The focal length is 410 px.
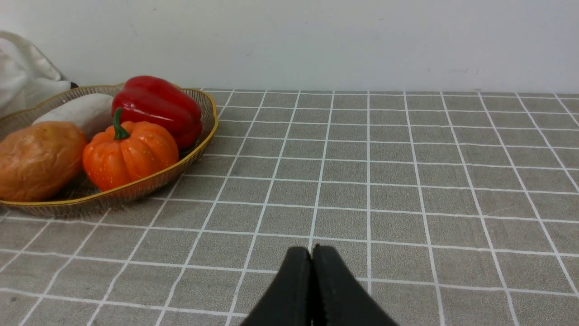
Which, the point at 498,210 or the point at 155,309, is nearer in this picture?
the point at 155,309

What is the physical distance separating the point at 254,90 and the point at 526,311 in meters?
0.454

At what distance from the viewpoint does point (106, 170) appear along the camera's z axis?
0.371 metres

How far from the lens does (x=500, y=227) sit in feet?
1.169

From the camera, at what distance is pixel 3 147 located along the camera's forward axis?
1.229 feet

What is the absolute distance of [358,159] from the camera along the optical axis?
0.452 meters

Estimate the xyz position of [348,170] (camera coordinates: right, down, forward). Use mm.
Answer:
(54, 0, 436)

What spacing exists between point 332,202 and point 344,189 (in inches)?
0.91

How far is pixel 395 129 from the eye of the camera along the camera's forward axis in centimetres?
50.1

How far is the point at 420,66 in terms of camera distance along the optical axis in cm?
55.9

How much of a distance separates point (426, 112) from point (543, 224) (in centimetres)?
21.8

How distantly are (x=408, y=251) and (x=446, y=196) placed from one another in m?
0.086

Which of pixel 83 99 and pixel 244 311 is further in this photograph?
pixel 83 99

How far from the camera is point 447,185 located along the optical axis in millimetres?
406

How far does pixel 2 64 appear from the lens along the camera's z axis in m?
0.502

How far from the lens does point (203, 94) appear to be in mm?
511

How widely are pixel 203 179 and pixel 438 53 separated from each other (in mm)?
347

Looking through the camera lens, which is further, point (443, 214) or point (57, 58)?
point (57, 58)

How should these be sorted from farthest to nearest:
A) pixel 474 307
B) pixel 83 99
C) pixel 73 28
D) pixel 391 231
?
1. pixel 73 28
2. pixel 83 99
3. pixel 391 231
4. pixel 474 307

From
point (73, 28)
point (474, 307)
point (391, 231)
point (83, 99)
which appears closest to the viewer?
point (474, 307)

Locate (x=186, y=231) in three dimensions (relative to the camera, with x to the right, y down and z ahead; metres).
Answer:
(-0.101, 0.055, 0.371)

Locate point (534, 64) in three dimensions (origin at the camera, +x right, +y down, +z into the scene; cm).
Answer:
(30.8, -13.7, 53.7)

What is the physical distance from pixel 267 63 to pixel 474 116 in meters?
0.288
